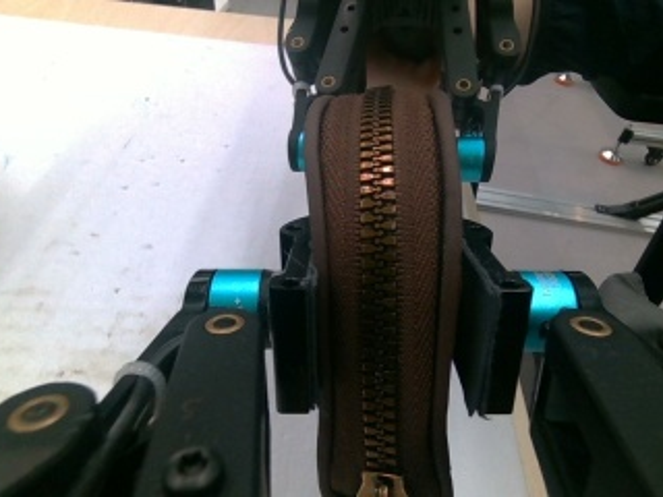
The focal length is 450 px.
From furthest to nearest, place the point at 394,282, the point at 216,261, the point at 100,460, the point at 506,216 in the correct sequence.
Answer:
the point at 506,216, the point at 216,261, the point at 394,282, the point at 100,460

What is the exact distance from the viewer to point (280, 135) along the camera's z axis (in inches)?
13.36

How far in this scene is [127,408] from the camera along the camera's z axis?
6.4cm

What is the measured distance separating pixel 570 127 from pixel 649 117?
156.5 cm

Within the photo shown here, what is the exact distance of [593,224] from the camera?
1.33 m

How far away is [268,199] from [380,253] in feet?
0.72

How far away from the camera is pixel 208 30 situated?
454 mm

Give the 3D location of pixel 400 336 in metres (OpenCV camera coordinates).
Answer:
(0.013, 0.016, 0.081)

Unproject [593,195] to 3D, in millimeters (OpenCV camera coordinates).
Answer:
(848, -171, 1427)

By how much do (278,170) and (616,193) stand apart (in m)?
1.50

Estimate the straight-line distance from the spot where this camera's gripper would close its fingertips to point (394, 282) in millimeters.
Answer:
34

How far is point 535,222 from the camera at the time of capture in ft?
4.31

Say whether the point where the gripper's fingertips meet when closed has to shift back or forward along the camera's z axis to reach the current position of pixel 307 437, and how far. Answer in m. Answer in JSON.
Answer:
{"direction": "forward", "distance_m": 0.081}

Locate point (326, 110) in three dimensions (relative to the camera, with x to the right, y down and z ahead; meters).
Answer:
(-0.001, -0.027, 0.089)

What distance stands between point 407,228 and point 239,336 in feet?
0.11

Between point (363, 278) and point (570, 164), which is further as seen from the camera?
point (570, 164)

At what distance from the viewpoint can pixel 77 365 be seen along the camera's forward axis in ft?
0.68

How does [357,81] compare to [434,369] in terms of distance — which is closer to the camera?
[434,369]

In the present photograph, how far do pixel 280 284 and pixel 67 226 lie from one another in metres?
0.23

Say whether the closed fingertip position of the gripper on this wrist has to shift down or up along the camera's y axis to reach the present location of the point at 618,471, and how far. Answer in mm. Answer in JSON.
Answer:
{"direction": "down", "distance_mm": 17}

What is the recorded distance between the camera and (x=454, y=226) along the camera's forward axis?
0.263 ft

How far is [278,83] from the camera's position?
15.37 inches

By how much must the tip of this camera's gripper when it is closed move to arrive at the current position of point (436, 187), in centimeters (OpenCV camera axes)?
(0.6, -1.8, -3.4)

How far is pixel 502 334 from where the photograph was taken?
0.08 m

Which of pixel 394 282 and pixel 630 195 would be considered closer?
pixel 394 282

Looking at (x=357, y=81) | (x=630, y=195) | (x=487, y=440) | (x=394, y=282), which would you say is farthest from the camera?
(x=630, y=195)
